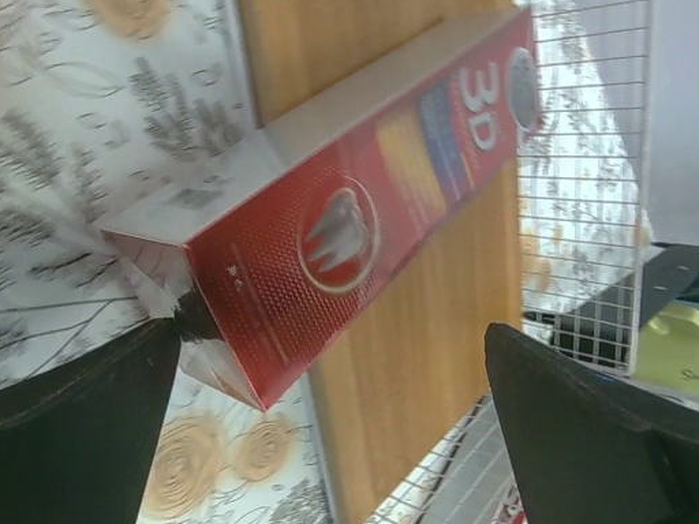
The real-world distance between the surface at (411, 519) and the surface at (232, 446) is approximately 16 cm.
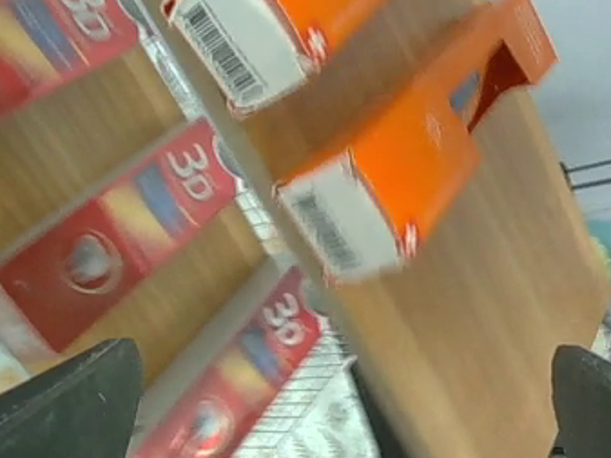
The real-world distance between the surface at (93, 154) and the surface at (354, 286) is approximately 26 cm.
